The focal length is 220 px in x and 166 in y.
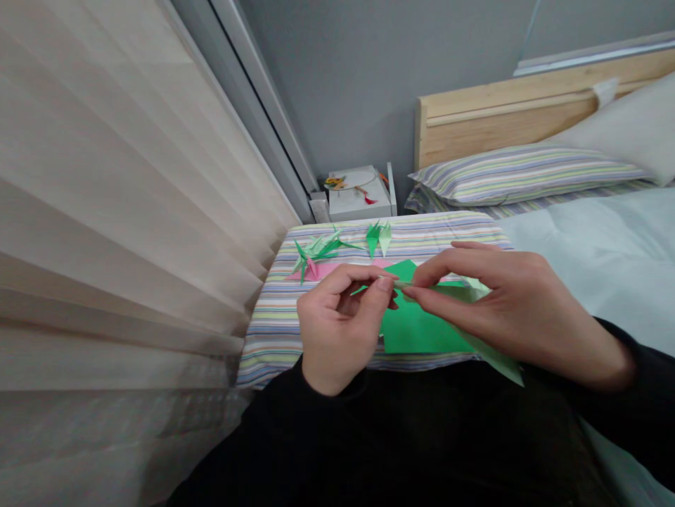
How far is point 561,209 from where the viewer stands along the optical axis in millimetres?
588

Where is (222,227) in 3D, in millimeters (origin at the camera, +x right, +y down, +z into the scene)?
(-199, -61, 410)

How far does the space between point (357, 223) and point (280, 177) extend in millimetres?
449

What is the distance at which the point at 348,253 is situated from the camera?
1.573 feet

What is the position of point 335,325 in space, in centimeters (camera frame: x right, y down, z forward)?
(-0.1, 6.9, 16.0)

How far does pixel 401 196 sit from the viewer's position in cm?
146.9

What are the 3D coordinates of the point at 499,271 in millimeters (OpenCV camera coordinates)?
(92, 14, 118)

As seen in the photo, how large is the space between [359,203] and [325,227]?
33.5 centimetres

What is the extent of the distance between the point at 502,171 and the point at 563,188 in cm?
23.1

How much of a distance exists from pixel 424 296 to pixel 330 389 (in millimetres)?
113

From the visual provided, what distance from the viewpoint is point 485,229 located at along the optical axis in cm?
45.9

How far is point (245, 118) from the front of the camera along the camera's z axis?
0.661 m

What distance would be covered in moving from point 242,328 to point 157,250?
0.778 feet

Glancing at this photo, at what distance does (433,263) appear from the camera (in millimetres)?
153

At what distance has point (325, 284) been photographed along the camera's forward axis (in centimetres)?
17.0

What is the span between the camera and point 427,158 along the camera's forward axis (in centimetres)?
104.8

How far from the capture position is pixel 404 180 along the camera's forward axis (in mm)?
1413
